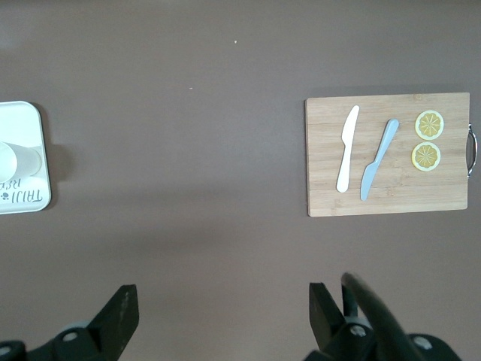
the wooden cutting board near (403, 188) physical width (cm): 32.5
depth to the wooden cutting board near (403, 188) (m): 0.591
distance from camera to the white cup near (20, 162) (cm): 52.0
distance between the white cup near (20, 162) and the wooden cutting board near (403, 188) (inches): 28.9
